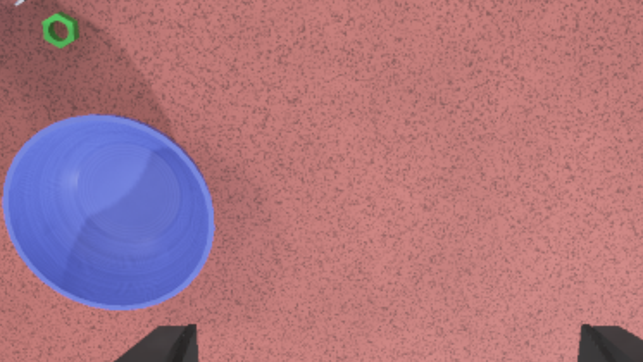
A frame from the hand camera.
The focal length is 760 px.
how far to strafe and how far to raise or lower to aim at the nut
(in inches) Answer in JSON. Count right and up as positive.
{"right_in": -6, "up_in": 1}
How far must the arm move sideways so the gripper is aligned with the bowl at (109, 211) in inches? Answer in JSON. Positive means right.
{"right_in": -6}
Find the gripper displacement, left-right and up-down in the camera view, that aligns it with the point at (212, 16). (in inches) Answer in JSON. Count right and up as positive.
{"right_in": -3, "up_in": 1}
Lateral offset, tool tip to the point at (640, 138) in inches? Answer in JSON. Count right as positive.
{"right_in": 7}
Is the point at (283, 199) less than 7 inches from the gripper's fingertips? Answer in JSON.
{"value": false}
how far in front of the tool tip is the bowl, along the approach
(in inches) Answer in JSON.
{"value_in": 12}
